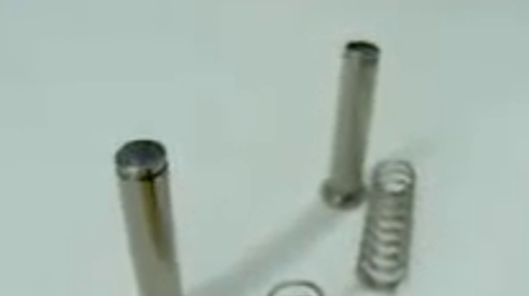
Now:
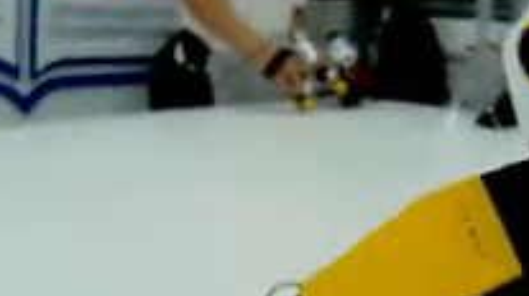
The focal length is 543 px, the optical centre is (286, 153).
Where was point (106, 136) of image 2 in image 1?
out of view
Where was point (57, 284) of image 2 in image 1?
[77, 40]
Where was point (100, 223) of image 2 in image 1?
out of view
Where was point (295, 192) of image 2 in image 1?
out of view
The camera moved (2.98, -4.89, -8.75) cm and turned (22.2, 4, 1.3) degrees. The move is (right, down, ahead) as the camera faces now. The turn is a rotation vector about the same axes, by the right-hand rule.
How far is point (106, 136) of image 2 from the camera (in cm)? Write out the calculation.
Same point in image 1: out of view, so can't triangulate
Depth by eye ≈ 99.4 cm
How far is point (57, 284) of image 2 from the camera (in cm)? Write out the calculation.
Same point in image 1: (77, 40)
Lens distortion: too large to triangulate
Depth by eye ≈ 39.5 cm
